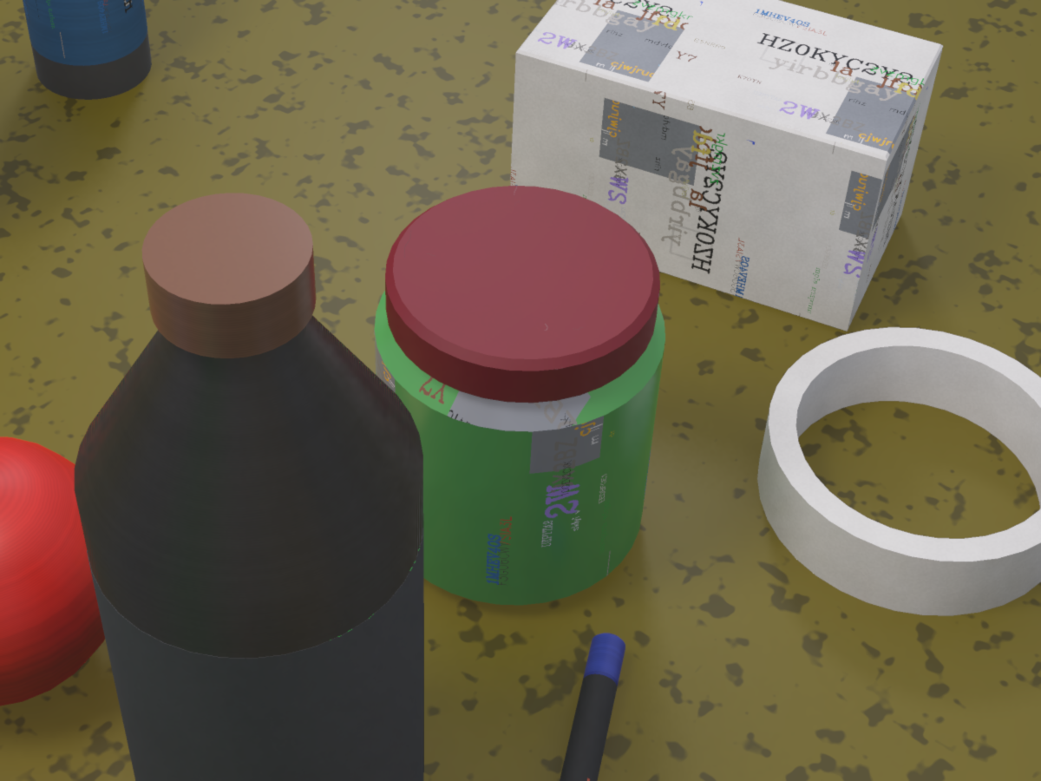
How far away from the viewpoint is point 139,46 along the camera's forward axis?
65.0 cm

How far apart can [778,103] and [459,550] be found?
175 mm

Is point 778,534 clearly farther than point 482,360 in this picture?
Yes

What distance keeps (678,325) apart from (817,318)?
4.5 cm

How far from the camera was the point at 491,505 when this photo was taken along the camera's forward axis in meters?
0.460

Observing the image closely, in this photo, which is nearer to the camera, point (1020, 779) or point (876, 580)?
point (1020, 779)

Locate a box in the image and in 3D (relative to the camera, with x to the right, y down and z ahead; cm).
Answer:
(730, 138), at (6.5, -7.7, 54.8)

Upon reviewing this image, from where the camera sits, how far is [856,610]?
50.0 centimetres

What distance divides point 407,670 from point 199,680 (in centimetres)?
5.0

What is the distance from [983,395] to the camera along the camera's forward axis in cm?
54.4

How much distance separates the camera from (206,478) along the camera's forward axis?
1.071ft

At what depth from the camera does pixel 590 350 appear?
0.432 m

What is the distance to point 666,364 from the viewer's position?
0.566 meters

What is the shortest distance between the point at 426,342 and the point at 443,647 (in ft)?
0.316

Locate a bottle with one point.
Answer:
(255,521)

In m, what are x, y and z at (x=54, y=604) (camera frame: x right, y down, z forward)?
(-0.113, 0.052, 0.434)

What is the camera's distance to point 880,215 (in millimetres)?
560

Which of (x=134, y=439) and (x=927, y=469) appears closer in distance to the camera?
(x=134, y=439)

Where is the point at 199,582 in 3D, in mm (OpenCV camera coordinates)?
(-60, 36, 332)
